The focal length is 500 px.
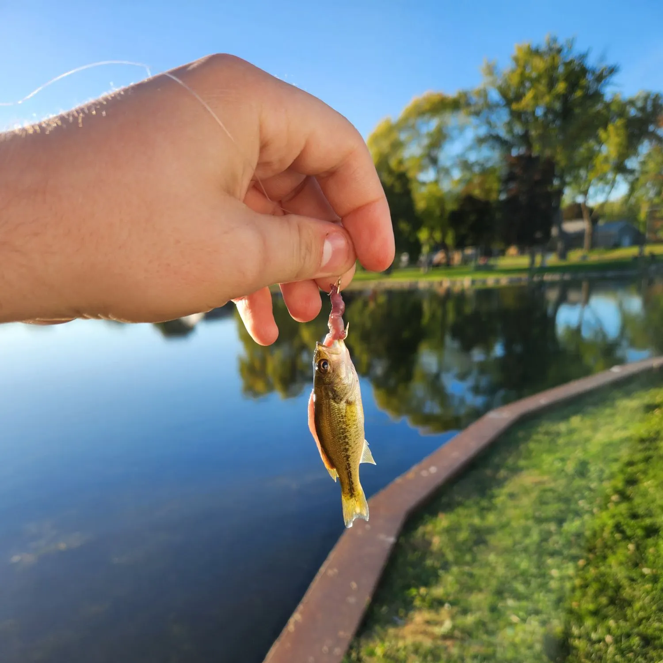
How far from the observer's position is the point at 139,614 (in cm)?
435

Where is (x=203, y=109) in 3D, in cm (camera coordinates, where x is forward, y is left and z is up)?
(146, 37, 65)

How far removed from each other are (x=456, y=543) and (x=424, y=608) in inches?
31.7

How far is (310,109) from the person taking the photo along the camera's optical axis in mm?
1765

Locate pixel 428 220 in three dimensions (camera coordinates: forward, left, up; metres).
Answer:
(40.72, -7.90, 8.98)

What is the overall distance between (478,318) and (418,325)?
8.84 ft

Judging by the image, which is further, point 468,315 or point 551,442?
point 468,315

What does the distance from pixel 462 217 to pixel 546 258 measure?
14.0 m

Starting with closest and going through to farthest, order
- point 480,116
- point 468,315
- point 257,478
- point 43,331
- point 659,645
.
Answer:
point 659,645, point 257,478, point 468,315, point 43,331, point 480,116

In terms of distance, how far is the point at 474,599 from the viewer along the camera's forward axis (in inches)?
146

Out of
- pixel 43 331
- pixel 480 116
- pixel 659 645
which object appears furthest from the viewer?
pixel 480 116

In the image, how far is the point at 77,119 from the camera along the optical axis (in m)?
1.40

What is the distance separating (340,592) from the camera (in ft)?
12.5

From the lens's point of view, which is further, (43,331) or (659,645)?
(43,331)

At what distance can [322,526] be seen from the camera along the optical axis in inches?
210

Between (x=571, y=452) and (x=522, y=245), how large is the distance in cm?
3537

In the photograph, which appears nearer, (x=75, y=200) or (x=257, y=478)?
(x=75, y=200)

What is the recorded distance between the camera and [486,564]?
4.07 meters

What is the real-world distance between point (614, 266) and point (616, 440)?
35.9 meters

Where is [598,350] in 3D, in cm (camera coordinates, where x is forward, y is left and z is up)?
(1161, -618, -44)

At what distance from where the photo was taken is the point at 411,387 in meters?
9.85

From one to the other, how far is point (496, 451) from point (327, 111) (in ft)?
16.9

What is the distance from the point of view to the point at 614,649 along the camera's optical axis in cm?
309
